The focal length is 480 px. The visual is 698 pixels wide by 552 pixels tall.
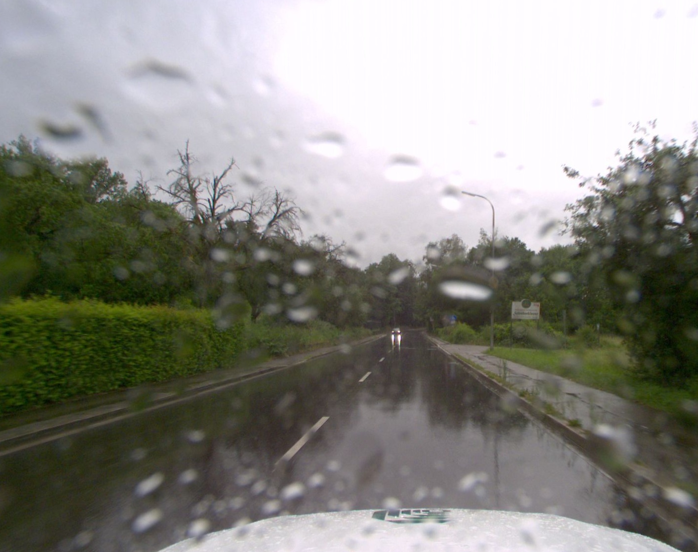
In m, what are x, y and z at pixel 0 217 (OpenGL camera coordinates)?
(-17.01, 2.67, -26.56)

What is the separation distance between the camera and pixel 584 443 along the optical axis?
5.66m

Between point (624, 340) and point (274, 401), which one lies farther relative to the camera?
point (274, 401)

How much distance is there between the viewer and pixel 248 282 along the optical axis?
121 feet

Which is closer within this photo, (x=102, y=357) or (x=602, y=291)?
(x=602, y=291)

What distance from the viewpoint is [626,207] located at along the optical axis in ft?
26.4

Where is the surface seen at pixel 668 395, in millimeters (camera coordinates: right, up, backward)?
(5442, -1991, -7442)

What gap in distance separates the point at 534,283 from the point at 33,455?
60460 mm

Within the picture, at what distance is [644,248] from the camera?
903 centimetres

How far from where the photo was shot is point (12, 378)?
30.1 feet

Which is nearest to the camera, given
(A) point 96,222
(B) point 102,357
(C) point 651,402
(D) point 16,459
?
(C) point 651,402

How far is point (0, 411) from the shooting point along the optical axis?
9010 millimetres

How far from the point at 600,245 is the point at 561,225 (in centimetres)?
162

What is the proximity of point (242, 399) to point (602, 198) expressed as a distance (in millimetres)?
15481

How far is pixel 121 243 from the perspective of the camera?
33.4m

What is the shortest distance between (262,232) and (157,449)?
64.6 feet

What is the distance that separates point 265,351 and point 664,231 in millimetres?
20333

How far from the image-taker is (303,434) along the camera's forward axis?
679 centimetres

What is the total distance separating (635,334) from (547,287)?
54.6 meters

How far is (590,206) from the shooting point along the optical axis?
957 cm

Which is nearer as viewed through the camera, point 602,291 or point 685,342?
point 685,342

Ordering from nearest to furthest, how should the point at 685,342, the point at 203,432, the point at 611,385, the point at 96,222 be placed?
the point at 685,342 < the point at 611,385 < the point at 203,432 < the point at 96,222

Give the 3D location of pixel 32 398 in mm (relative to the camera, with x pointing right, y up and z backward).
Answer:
(-5867, -2320, -9649)
